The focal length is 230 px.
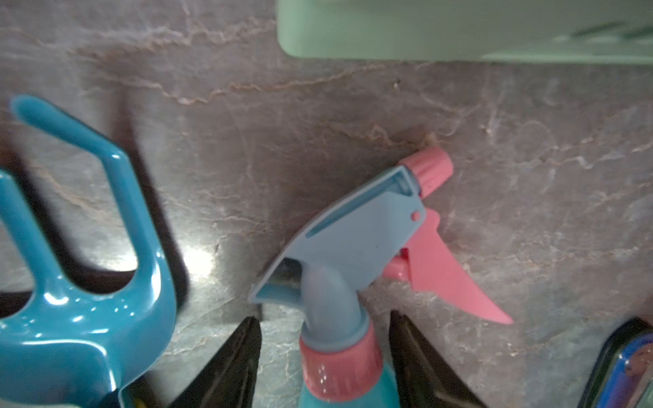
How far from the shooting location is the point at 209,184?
0.08 meters

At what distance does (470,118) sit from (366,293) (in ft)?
0.28

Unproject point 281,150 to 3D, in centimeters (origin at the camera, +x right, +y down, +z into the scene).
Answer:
(-1.5, -1.7, 8.4)

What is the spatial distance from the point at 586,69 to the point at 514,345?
0.486 feet

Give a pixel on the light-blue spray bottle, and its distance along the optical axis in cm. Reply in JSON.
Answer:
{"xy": [353, 240], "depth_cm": 8.1}

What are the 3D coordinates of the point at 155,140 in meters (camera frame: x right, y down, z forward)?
(-0.055, -0.018, 0.075)

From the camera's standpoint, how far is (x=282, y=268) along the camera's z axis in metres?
0.09

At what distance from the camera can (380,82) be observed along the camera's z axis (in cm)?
8.3

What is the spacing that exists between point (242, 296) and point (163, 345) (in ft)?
0.11

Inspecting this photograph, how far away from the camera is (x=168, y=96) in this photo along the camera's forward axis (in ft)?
0.24

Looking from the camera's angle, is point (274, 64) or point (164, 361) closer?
point (274, 64)

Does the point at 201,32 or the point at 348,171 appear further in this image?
the point at 348,171

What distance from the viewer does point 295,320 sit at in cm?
10.7

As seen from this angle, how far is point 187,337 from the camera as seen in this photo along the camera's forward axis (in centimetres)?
9.8

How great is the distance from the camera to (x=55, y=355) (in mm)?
83

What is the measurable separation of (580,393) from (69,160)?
0.34 m

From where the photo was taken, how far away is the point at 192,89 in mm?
73
